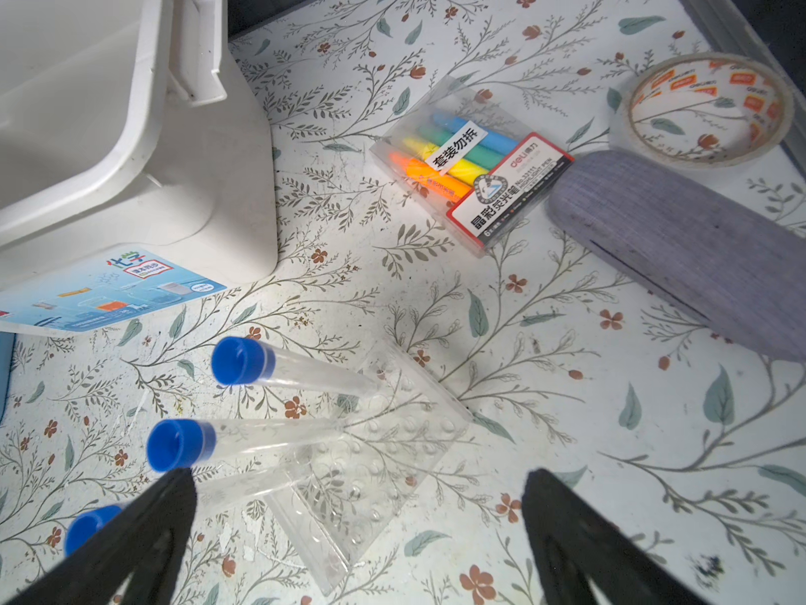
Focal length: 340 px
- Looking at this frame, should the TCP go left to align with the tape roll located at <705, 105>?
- nope
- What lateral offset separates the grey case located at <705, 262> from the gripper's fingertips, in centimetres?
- The left/right gap between the gripper fingers and the grey case located at <705, 262> measures 19.5 cm to the right.
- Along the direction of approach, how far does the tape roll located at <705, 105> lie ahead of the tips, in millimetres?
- The gripper's remaining advance to be level with the tape roll located at <705, 105> is 215 mm.
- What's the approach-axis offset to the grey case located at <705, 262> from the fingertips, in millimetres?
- Depth-wise, along the approach, the grey case located at <705, 262> lies in front of the fingers by 112 mm.
